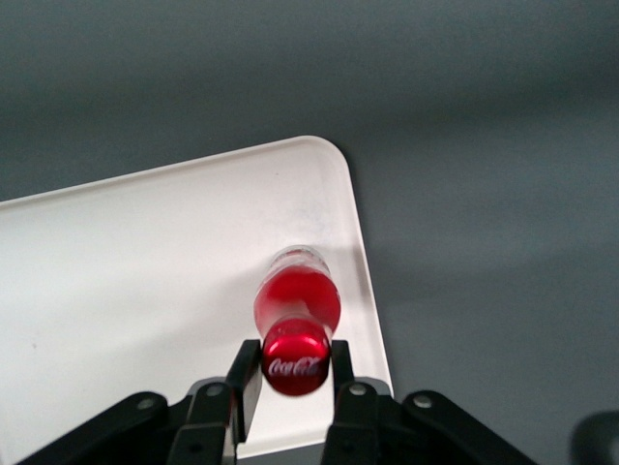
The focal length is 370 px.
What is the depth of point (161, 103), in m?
0.307
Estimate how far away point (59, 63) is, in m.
0.303
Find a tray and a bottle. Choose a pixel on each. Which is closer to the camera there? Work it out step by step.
Tray: pixel (132, 273), depth ≈ 31.9 cm
Bottle: pixel (304, 333), depth ≈ 13.9 cm
Comparison: 13.9 < 31.9
Closer to the camera: bottle
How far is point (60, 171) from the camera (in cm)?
31.1
